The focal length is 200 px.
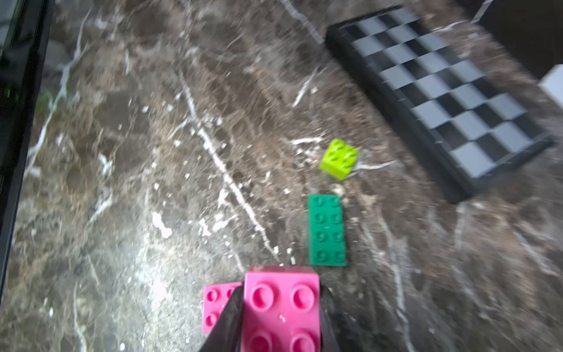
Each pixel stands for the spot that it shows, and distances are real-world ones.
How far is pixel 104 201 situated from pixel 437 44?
1.540 feet

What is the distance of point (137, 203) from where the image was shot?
0.211m

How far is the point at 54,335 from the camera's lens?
16.6 centimetres

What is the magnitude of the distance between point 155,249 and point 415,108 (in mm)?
324

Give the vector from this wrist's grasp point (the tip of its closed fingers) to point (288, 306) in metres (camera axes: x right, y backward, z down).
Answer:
(0.003, 0.015, -0.004)

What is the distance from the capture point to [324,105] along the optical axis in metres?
0.272

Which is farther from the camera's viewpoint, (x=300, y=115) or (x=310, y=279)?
(x=300, y=115)

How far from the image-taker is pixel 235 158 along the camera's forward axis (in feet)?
0.775

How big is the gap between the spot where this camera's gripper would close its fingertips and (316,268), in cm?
11.0

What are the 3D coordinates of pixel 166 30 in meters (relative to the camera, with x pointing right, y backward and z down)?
(-0.181, -0.318, -0.226)

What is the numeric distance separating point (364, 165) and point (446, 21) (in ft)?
1.125

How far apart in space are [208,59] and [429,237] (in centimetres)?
36.0

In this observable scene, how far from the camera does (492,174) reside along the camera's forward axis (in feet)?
0.683

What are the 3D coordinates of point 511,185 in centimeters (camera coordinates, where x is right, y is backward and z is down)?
(28.1, -23.7, 0.5)

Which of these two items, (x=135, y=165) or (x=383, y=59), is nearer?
(x=135, y=165)

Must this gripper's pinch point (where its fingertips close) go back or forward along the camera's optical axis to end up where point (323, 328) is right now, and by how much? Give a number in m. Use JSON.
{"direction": "back", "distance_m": 0.023}

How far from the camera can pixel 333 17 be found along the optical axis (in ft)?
1.143

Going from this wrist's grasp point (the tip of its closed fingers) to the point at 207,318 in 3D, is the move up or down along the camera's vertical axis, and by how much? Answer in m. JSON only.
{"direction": "down", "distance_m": 0.051}

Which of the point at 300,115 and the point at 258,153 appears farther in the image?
the point at 300,115

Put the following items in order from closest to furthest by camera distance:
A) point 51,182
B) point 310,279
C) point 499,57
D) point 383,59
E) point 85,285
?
point 310,279 < point 85,285 < point 51,182 < point 383,59 < point 499,57

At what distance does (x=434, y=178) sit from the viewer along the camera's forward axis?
0.231 m

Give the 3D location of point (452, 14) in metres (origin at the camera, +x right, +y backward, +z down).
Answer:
(0.324, -0.367, -0.289)

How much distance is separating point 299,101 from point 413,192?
177 mm

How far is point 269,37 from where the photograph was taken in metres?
0.321

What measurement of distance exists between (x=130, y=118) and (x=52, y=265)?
164 millimetres

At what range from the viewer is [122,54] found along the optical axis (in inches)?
11.57

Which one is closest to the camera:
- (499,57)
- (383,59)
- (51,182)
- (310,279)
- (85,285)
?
(310,279)
